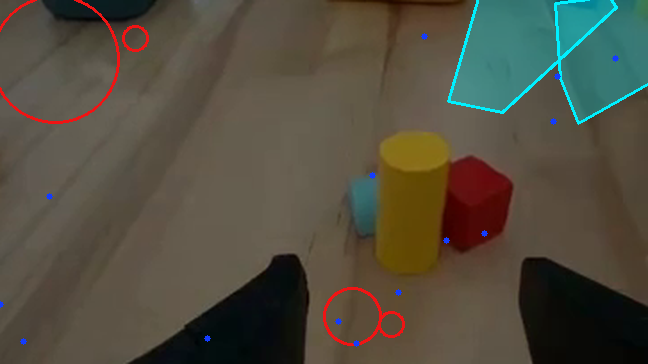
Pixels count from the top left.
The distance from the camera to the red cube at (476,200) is 251 millimeters.
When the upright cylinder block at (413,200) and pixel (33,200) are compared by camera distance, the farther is pixel (33,200).
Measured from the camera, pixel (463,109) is 368 millimeters away.
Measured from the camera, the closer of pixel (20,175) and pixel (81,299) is pixel (81,299).
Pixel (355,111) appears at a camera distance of 371 millimeters.
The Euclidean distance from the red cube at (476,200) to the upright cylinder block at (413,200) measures 37 millimeters.
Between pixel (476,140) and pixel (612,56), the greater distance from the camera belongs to pixel (612,56).
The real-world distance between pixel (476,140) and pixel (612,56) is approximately 166 millimeters.
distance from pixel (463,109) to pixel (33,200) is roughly 254 millimeters
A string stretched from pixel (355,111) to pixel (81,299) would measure 194 millimeters.
